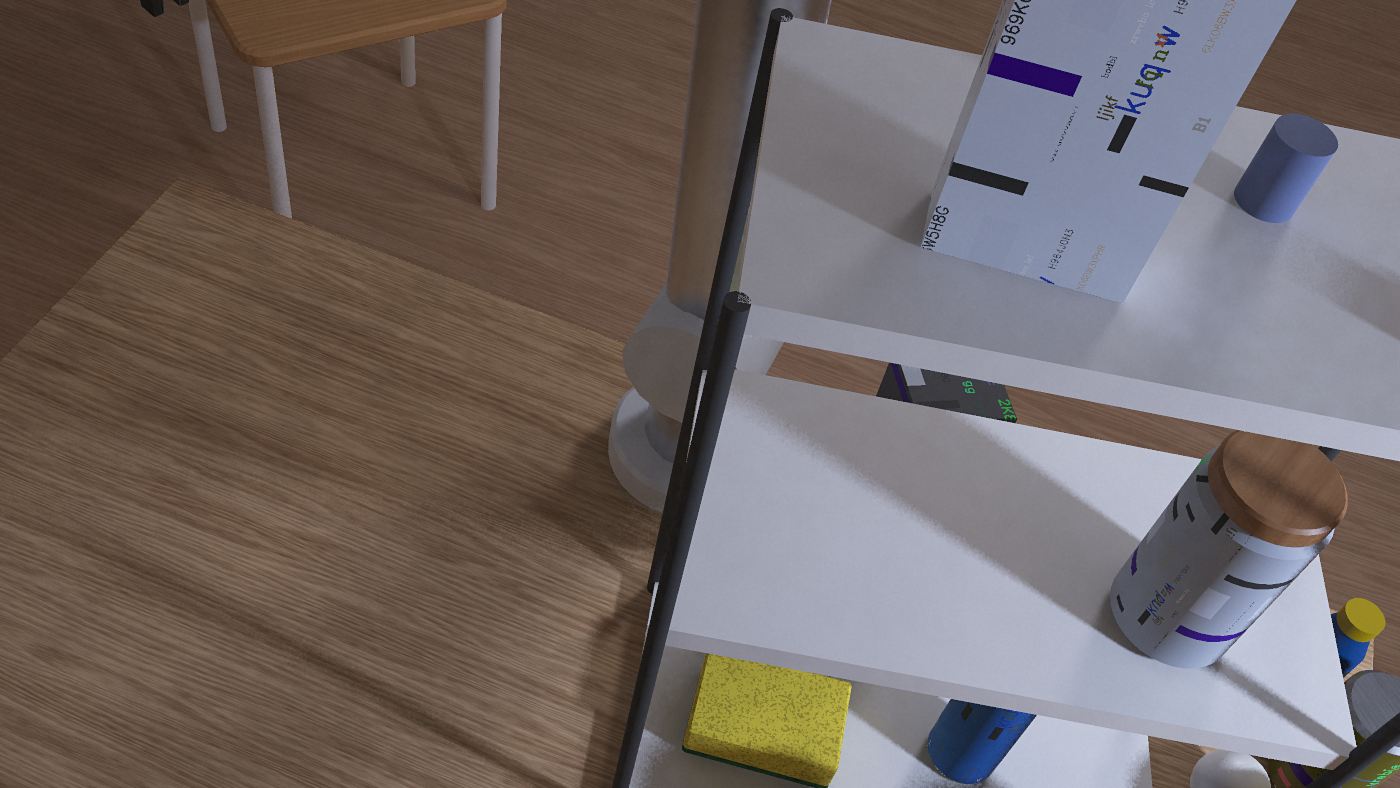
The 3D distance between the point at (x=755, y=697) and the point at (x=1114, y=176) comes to 55.3 cm.
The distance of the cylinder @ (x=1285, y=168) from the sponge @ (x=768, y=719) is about 53.5 cm.
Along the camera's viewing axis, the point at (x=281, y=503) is 106.1 cm out.
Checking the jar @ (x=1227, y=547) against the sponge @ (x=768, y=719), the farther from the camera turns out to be the sponge.
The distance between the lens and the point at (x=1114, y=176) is 50.3 cm.
